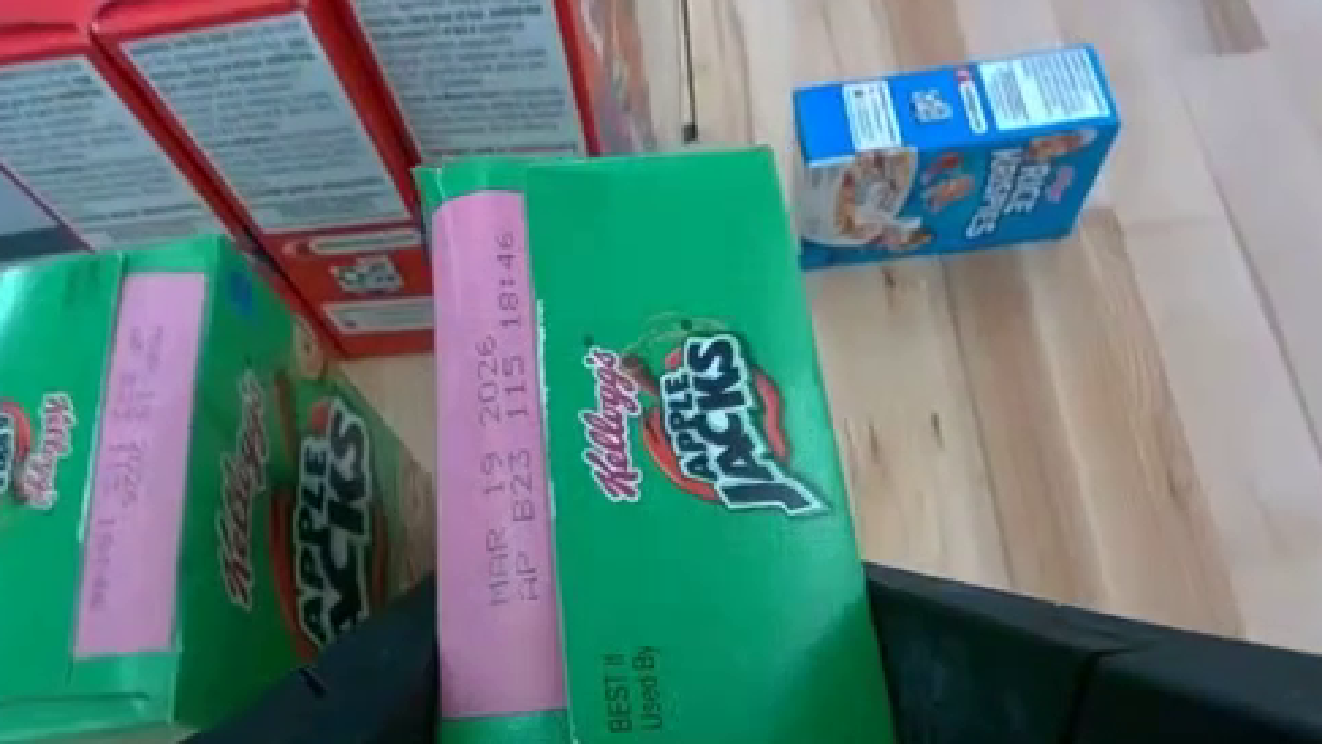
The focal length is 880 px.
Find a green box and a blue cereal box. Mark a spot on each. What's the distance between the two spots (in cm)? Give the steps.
Green box: at (663, 669), depth ≈ 8.1 cm
Blue cereal box: at (951, 156), depth ≈ 35.2 cm
Difference in the image plane ≈ 20.2 cm
Depth difference = 35.2 - 8.1 = 27.1 cm
Distance = sqrt(difference in the image plane^2 + depth difference^2) = sqrt(20.2^2 + 27.1^2) = 33.8 cm
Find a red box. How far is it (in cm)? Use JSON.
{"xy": [221, 31], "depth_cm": 16.1}
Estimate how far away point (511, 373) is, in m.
0.093
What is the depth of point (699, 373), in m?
0.094
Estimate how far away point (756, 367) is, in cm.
9.4
